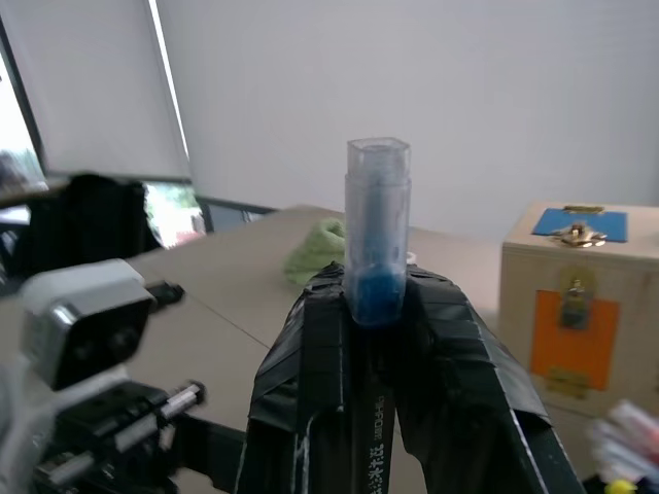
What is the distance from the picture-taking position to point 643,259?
0.242m

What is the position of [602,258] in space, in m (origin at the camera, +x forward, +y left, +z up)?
(0.254, -0.176, -0.007)

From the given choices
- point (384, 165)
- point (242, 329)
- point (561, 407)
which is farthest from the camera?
point (242, 329)

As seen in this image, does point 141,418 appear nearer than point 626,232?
Yes

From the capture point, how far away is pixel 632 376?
268 millimetres

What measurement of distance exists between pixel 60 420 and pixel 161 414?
39 millimetres

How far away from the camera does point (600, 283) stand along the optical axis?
259 millimetres

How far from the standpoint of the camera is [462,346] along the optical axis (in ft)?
0.200

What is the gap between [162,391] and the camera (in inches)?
7.42

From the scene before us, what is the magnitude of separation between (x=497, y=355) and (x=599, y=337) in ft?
0.876

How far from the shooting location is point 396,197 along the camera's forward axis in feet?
0.225

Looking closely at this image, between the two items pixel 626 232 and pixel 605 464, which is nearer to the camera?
pixel 605 464

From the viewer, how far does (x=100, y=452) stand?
159 millimetres

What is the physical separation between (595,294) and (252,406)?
277 mm

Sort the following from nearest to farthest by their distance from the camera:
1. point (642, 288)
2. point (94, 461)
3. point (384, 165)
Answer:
point (384, 165), point (94, 461), point (642, 288)

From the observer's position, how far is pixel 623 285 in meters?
0.252

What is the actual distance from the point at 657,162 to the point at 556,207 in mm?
327

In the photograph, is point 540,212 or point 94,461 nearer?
point 94,461

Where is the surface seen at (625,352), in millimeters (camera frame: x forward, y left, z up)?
(265, -199, -69)

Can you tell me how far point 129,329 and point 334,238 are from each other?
1.119 ft

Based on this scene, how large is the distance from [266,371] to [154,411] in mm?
144

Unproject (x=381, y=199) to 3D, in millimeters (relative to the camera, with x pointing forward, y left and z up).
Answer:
(68, -10, 8)

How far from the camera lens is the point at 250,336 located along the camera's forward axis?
1.446ft
